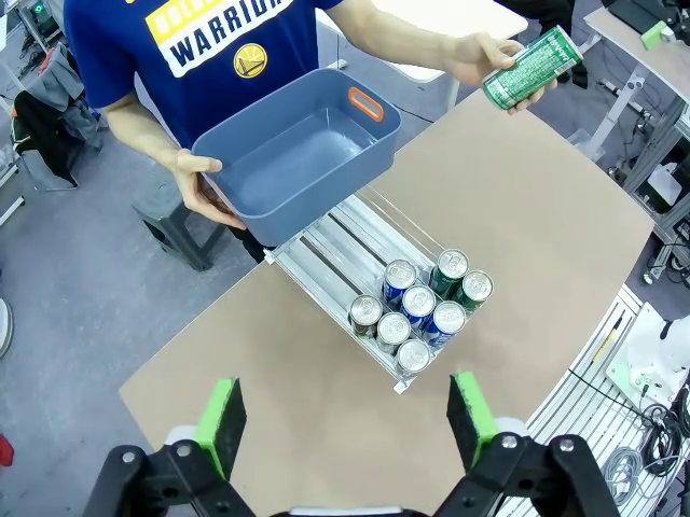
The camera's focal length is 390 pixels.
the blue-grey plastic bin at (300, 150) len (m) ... 0.291
